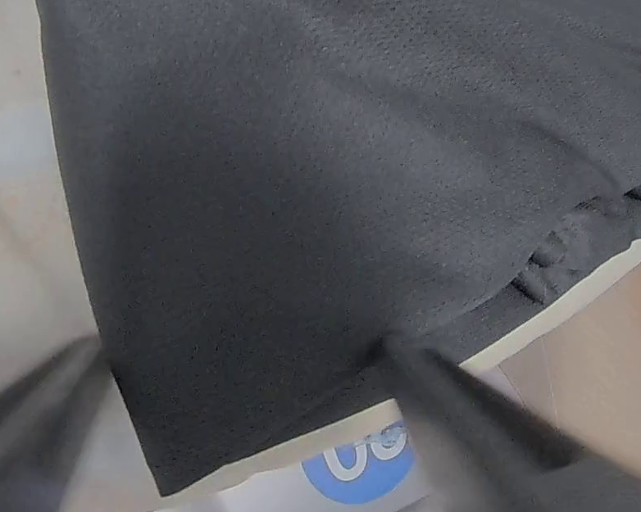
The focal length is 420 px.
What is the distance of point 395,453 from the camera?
1.029 feet

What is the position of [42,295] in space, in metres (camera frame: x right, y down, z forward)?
(-0.059, 0.011, 0.081)

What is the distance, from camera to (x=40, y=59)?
0.272 feet

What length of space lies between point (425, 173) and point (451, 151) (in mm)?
14

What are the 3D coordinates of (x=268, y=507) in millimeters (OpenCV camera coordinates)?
(-28, 166, 271)

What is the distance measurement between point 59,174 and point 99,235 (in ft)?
0.056

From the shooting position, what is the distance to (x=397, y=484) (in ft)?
1.033

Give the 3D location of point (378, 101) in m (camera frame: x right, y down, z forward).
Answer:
(0.018, -0.044, 0.119)

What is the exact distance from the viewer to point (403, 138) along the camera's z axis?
0.401 ft

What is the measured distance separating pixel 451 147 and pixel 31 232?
0.119 meters

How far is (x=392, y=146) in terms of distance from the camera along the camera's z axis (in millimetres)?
121

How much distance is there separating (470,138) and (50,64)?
0.417ft

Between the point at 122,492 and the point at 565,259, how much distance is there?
0.168 meters

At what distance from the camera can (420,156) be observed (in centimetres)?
12.4

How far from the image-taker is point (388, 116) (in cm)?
12.0

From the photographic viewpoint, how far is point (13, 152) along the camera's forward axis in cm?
7.9

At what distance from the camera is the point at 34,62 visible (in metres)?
0.082
